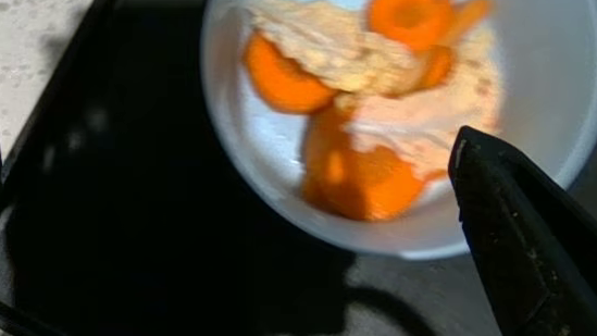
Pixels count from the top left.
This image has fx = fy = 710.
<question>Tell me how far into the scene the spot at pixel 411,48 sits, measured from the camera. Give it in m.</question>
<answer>0.245 metres.</answer>
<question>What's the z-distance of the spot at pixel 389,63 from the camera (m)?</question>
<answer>0.231 metres.</answer>
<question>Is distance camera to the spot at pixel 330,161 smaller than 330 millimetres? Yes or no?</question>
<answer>Yes.</answer>
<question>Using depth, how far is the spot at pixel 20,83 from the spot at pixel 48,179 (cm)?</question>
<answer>4.0 centimetres.</answer>
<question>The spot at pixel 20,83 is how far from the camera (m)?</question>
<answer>0.253 metres.</answer>
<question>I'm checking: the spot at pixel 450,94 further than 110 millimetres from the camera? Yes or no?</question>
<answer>Yes.</answer>
